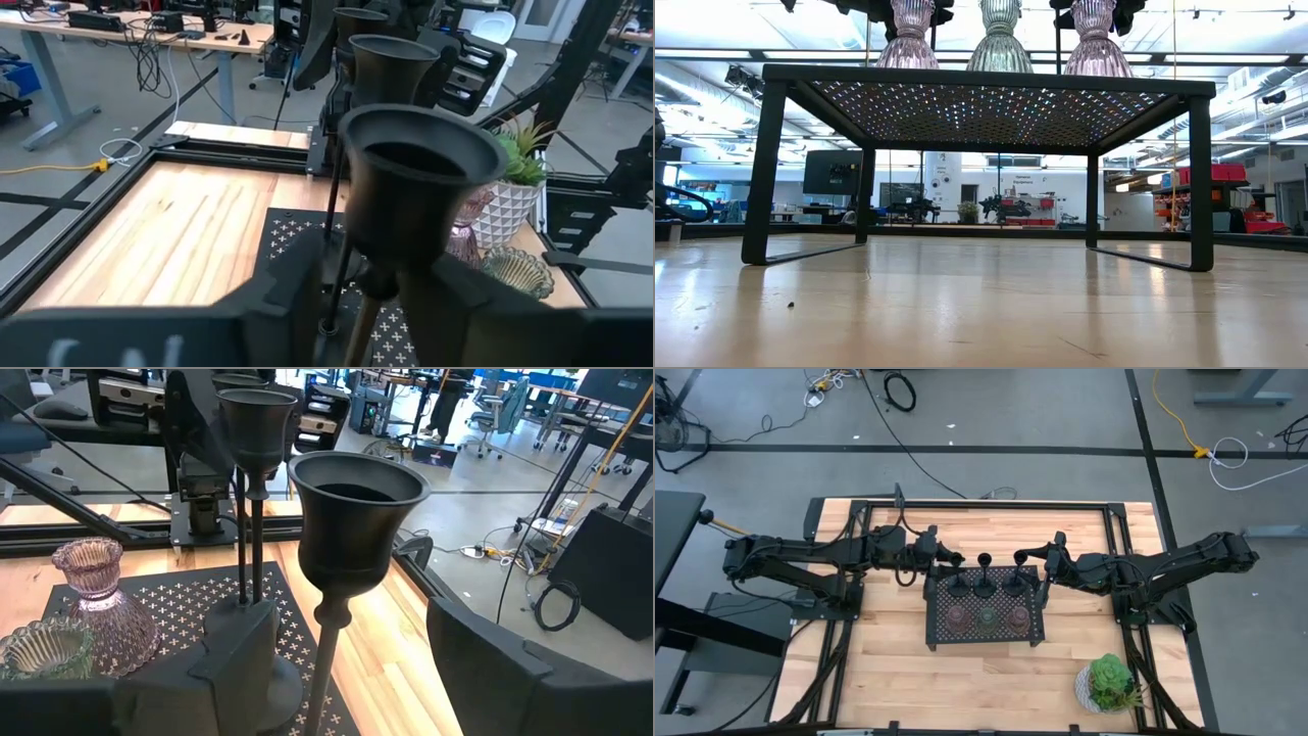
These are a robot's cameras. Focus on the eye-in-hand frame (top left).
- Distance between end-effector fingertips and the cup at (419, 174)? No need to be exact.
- 0.05 metres
